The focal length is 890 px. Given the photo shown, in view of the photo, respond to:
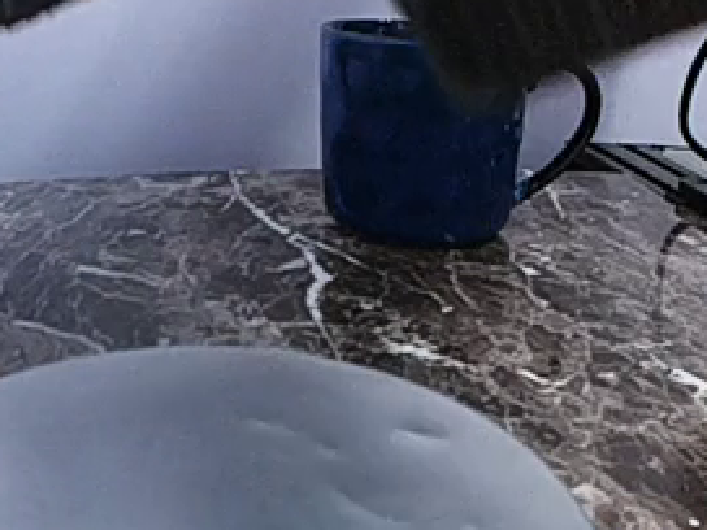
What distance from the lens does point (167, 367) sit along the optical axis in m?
0.105

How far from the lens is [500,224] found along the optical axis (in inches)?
15.27

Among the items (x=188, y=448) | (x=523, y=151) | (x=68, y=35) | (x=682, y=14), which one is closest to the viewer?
(x=682, y=14)

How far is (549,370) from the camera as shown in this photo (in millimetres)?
273

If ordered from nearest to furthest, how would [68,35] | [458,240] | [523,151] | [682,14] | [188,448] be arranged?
1. [682,14]
2. [188,448]
3. [458,240]
4. [68,35]
5. [523,151]

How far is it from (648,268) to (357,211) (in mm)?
126

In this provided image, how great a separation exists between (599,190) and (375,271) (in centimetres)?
19.0

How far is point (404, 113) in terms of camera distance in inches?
13.88

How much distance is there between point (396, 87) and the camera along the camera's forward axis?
350 millimetres

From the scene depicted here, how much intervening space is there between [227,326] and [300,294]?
3.6cm

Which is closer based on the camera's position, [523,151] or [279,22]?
[279,22]

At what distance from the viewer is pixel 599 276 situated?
0.355m

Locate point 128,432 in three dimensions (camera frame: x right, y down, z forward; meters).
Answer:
(-0.024, 0.018, 0.092)

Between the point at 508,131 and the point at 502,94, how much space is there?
31.4cm

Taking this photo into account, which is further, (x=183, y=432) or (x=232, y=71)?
(x=232, y=71)

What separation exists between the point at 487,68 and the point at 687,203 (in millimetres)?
449

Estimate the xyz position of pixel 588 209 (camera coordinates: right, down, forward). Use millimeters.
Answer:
(120, -30, 446)

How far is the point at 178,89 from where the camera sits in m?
0.534

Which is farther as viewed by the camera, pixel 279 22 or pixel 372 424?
pixel 279 22

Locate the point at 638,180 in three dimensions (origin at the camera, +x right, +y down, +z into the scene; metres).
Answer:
(0.168, -0.053, 0.513)

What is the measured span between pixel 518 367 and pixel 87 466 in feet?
0.664

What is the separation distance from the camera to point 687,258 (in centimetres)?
38.6

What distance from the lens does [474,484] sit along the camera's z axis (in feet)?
0.289
